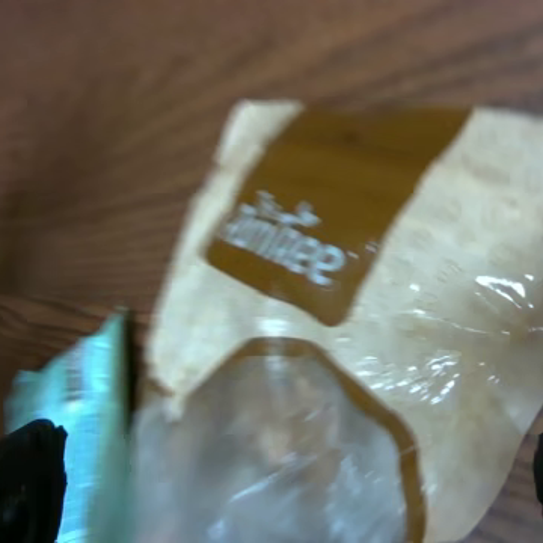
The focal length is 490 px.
find the forward offset of the teal packet @ (73, 394) from the fingertips along the gripper's axis
Round it.
9 cm
How far laterally do the gripper fingers have to travel to be aligned with the teal packet @ (73, 394)? Round it.
Left by 10 cm
